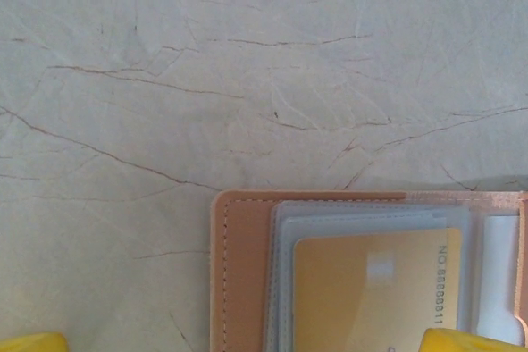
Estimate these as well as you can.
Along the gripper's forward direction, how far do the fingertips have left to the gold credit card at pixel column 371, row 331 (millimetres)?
Around 8 mm to go.
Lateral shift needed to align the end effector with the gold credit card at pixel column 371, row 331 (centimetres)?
Close to 3.7 cm to the right.
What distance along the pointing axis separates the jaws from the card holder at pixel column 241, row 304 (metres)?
It's 0.010 m.
